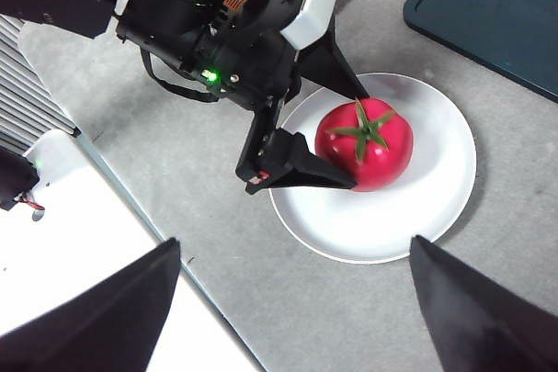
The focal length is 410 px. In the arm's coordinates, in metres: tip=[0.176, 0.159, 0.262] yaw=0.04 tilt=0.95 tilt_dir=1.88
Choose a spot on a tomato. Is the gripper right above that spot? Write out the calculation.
Tomato: at (367, 143)
Spot straight below the gripper: (403, 339)
Offset right in the image ≈ -0.002 m
Offset up in the image ≈ 0.134 m
Image right, in the arm's axes = (cos(yaw), sin(yaw)) = (cos(0.04), sin(0.04)) = (0.999, 0.040)
Image up, in the arm's axes = (-sin(yaw), cos(yaw)) = (-0.040, 0.999)
Move = offset right · image right + offset up · image up = -0.002 · (0.999, 0.040) + 0.134 · (-0.040, 0.999) = (-0.007, 0.134) m
New position = tip + move = (0.176, 0.159) + (-0.007, 0.134) = (0.169, 0.293) m
Distance to move = √((-0.007)² + 0.134²) = 0.134 m
Lined up (within 0.02 m)? 0.134 ≥ 0.02, so no
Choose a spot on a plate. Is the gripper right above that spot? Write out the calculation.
Plate: at (436, 197)
Spot straight below the gripper: (403, 339)
Offset right in the image ≈ 0.041 m
Offset up in the image ≈ 0.108 m
Image right, in the arm's axes = (cos(yaw), sin(yaw)) = (cos(0.04), sin(0.04)) = (0.999, 0.040)
Image up, in the arm's axes = (-sin(yaw), cos(yaw)) = (-0.040, 0.999)
Move = offset right · image right + offset up · image up = 0.041 · (0.999, 0.040) + 0.108 · (-0.040, 0.999) = (0.037, 0.110) m
New position = tip + move = (0.176, 0.159) + (0.037, 0.110) = (0.213, 0.269) m
Distance to move = √(0.037² + 0.110²) = 0.116 m
Lined up (within 0.02 m)? 0.116 ≥ 0.02, so no
